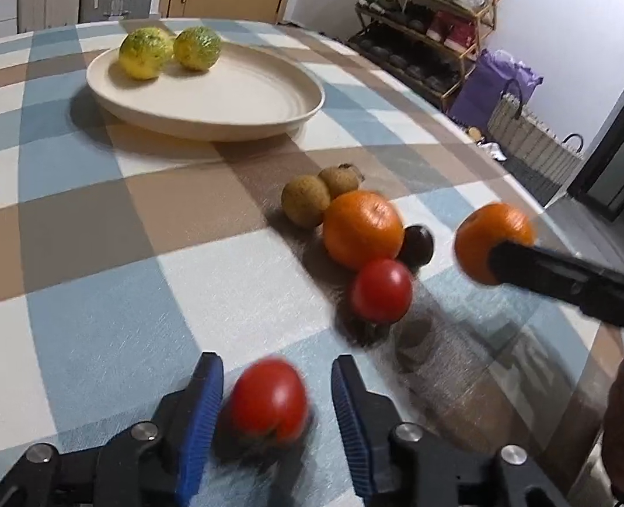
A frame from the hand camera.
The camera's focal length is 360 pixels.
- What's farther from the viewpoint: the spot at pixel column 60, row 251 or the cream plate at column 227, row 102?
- The cream plate at column 227, row 102 is deeper.
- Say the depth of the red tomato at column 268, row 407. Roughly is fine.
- It's roughly 12 centimetres from the lens.
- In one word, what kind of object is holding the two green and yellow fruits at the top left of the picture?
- Plate
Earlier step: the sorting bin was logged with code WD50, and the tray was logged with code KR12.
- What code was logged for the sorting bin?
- WD50
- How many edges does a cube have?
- 12 edges
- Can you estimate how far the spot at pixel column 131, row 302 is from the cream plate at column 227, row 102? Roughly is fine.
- Approximately 25 centimetres.
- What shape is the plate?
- The plate is round.
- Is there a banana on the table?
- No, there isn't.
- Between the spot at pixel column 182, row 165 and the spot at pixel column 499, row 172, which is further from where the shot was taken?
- The farther one is the spot at pixel column 499, row 172.
